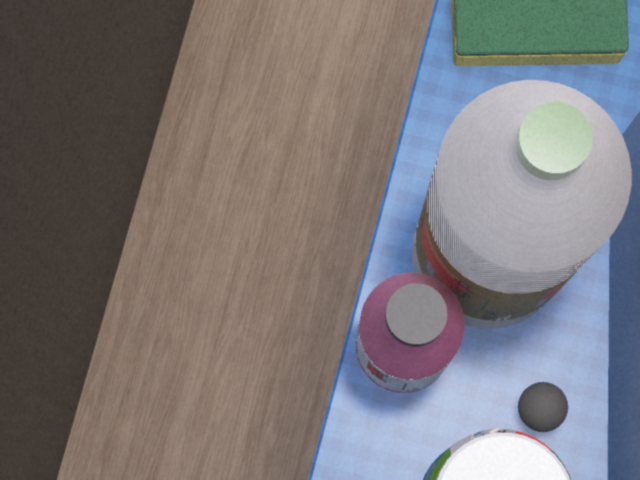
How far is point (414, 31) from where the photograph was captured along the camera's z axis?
196.0 centimetres

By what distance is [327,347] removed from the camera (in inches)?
75.04

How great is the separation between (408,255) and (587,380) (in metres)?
0.125

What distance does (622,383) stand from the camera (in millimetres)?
988

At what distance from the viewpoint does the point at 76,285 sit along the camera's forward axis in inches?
66.78

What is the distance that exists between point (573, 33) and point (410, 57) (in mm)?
920

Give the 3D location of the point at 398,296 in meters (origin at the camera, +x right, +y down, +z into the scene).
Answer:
(0.038, 0.028, 0.892)

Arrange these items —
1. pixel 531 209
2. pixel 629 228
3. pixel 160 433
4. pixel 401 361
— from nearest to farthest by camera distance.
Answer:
pixel 531 209 → pixel 401 361 → pixel 629 228 → pixel 160 433

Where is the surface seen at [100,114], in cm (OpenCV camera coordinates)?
(-19.2, -11.0, 159.0)

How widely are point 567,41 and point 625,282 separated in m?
0.148

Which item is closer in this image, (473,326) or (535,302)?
(535,302)

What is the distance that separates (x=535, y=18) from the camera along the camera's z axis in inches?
41.01

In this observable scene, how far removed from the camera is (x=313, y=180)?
193.5 centimetres

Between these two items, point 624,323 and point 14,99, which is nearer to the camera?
point 624,323

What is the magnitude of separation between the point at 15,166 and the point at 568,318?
1.508 ft

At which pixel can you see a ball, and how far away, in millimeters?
(543, 407), 1009 millimeters

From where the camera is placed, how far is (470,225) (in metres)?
0.808

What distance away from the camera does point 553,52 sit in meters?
1.039
